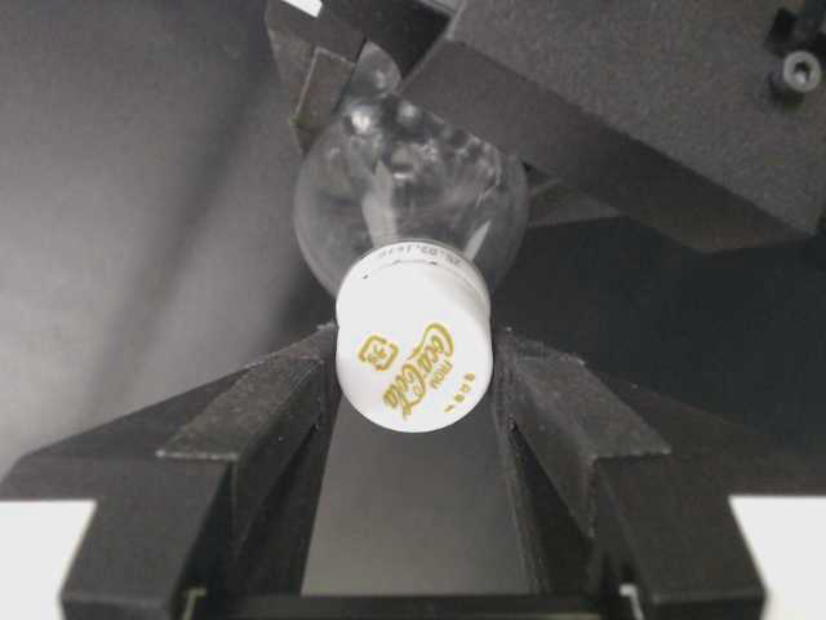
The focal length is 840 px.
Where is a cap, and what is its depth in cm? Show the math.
Position in the image: (414, 351)
Edges: (414, 242), (414, 432)
Span in pixels = 432 - 242 = 190 px
Real span: about 3.7 cm
Distance = focal length * real span / span in pixels = 840 * 3.7 / 190 = 16.4 cm
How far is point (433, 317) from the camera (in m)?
0.150
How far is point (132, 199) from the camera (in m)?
0.348
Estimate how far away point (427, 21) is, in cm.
10.6
